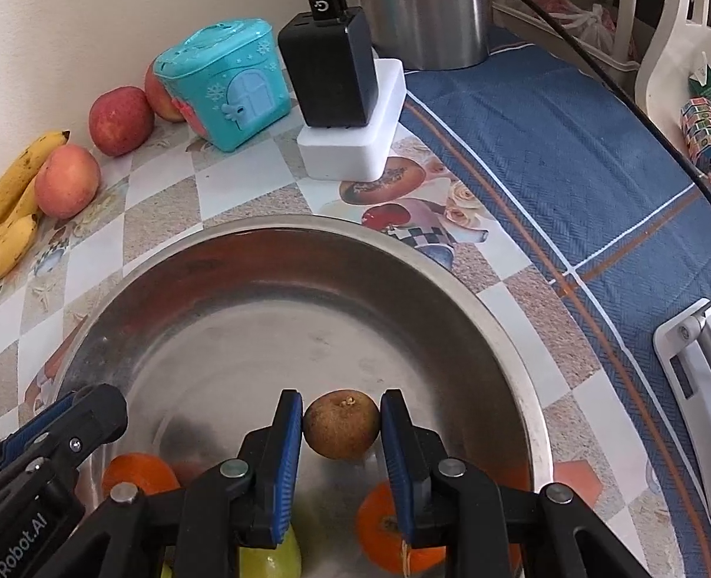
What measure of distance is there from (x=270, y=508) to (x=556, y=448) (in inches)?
4.65

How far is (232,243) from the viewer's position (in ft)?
0.545

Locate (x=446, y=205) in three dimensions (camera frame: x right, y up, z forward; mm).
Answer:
(51, 47, 194)

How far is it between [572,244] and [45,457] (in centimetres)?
24.4

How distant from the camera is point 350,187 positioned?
0.213 meters

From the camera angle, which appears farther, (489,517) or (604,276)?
(604,276)

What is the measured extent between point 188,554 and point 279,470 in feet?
0.104

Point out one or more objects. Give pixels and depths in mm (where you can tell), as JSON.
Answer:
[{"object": "stand", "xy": [695, 406]}, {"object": "green fruit", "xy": [271, 569], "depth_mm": 90}, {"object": "small brown round fruit", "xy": [340, 425], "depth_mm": 109}]

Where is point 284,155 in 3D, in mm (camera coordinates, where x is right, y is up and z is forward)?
(-49, 94, 240)

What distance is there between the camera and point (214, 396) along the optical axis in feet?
0.524

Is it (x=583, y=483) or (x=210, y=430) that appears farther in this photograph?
(x=210, y=430)

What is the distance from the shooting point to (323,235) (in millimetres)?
156

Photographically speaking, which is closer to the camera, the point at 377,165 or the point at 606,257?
the point at 606,257

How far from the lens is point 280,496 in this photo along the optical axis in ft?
0.224

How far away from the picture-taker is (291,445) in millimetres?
88

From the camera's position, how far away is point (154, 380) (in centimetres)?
16.6

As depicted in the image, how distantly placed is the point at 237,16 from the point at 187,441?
16.62 inches

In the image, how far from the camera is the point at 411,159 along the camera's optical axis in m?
0.217
